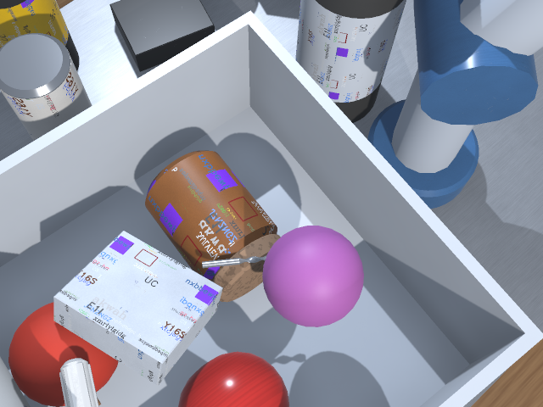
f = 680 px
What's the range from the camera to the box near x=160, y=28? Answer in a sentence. Looking through the camera, the box near x=160, y=28 is about 60.5 cm away.
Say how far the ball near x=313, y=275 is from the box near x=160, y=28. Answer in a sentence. The actual distance between the ball near x=313, y=275 and the box near x=160, y=28 is close to 30.2 cm.
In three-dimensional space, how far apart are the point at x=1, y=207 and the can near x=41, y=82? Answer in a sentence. In the real scene, the point at x=1, y=207 and the can near x=41, y=82 are separated by 9.3 cm, point to point.
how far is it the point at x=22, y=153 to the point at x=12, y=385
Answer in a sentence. distance from the point at x=22, y=153 to the point at x=12, y=385 is roughly 16.0 cm
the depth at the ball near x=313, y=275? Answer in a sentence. The image puts the ball near x=313, y=275 at a depth of 41.7 cm.
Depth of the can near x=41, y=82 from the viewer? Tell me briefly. The camera depth at the can near x=41, y=82 is 45.7 cm.
